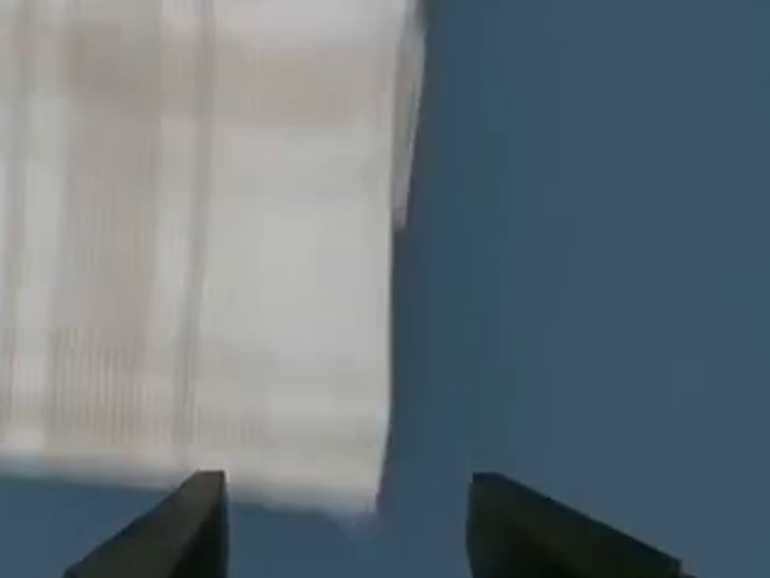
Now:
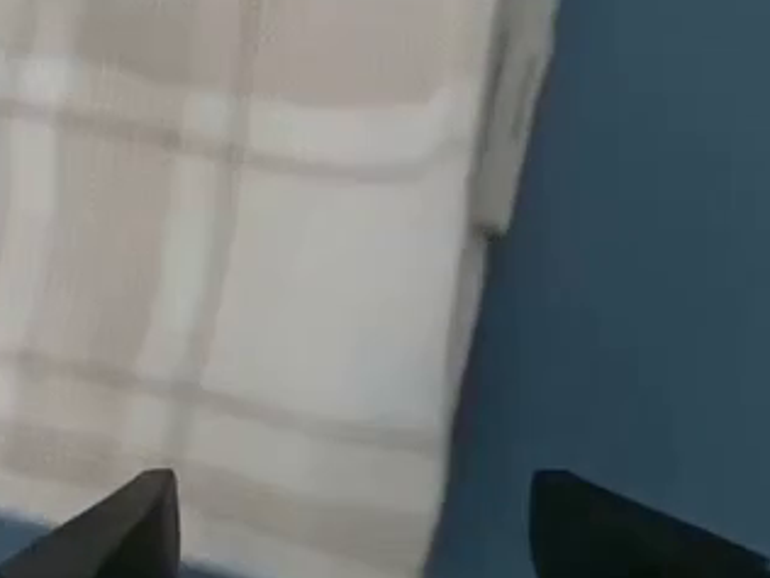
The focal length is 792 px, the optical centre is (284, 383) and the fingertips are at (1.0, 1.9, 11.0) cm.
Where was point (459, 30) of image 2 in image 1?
[371, 69]
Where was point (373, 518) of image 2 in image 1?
[337, 438]
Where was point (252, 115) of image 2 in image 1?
[215, 147]
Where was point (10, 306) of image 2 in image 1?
[35, 308]
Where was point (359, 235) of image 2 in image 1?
[307, 231]
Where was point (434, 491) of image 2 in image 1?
[381, 408]
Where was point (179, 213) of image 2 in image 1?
[164, 224]
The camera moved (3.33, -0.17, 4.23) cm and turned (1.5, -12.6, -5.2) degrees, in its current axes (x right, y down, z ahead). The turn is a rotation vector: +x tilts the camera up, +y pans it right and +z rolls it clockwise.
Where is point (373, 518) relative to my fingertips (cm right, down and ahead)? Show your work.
Match in image 1: (337, 438)
Lens distortion: small
Corrected for the turn = (337, 438) rotated by (-1.5, 12.6, 5.2) degrees = (511, 474)
Parallax in x = 511 - 373 = 138 px
Pixels from centre = 511 - 284 = 227 px
Depth = (focal length * move right - pixels from centre * move ahead) / parallax = (792 * 3.33 - 227 * 4.23) / 138 = (2637.36 - 960.21) / 138 = 1677.15 / 138 = 12.2 cm
Right of the camera = (x - centre x) * depth / focal length = (373 - 284) * 12.2 / 792 = 1.4 cm
Down from the camera = (y - centre y) * depth / focal length = (518 - 383) * 12.2 / 792 = 2.1 cm
Offset = (right, down, depth) - fingertips = (1.4, 2.1, 12.2) - (1.0, 1.9, 11.0) = (0.4, 0.2, 1.2) cm
Between the fingers? maybe
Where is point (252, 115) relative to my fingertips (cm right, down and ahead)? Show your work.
Match in image 1: (215, 147)
Lens distortion: small
Corrected for the turn = (215, 147) rotated by (-1.5, 12.6, 5.2) degrees = (410, 170)
Parallax in x = 410 - 252 = 158 px
Pixels from centre = 410 - 284 = 126 px
Depth = (focal length * move right - pixels from centre * move ahead) / parallax = (792 * 3.33 - 126 * 4.23) / 158 = (2637.36 - 532.98) / 158 = 2104.38 / 158 = 13.3 cm
Right of the camera = (x - centre x) * depth / focal length = (252 - 284) * 13.3 / 792 = -0.5 cm
Down from the camera = (y - centre y) * depth / focal length = (115 - 383) * 13.3 / 792 = -4.5 cm
Offset = (right, down, depth) - fingertips = (-0.5, -4.5, 13.3) - (1.0, 1.9, 11.0) = (-1.5, -6.4, 2.3) cm
Between the fingers? no
